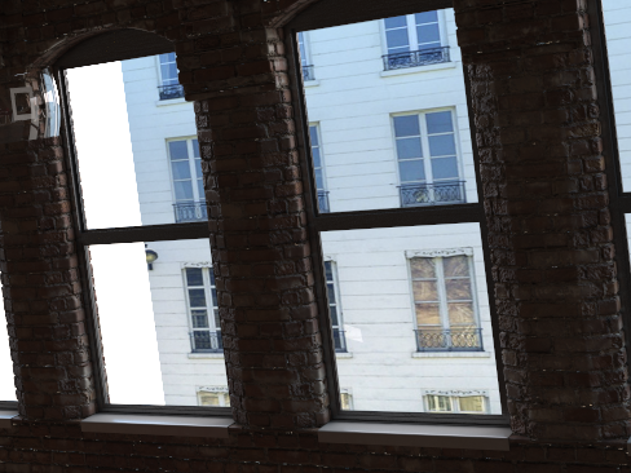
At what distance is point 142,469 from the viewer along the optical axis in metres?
6.31

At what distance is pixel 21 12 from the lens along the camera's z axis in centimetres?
613

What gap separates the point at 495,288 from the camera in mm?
5383

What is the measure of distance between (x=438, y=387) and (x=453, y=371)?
112 mm

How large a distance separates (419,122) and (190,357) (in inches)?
72.2

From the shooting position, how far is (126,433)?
20.7ft

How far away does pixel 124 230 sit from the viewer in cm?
630

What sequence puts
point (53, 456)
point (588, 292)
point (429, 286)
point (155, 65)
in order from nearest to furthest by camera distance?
point (588, 292)
point (429, 286)
point (155, 65)
point (53, 456)

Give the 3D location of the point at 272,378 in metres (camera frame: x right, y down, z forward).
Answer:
(-0.22, 0.71, 5.87)

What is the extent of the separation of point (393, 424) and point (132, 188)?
1891 mm

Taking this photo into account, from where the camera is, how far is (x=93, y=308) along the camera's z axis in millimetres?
6486

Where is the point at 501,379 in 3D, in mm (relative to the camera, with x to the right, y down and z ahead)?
(857, 662, 5543)

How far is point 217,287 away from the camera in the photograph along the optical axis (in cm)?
600

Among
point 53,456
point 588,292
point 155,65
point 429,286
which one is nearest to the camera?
point 588,292

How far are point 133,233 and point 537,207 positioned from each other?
89.0 inches

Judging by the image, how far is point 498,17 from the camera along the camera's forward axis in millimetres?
5052

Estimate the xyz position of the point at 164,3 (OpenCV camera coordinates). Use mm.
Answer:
(-763, -1188, 5731)

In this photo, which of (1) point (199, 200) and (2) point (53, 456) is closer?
(1) point (199, 200)

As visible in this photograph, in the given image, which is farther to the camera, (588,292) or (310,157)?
(310,157)

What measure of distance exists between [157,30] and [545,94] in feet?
6.51

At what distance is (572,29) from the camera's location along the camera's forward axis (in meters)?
4.94

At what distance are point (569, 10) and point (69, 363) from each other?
3353 mm
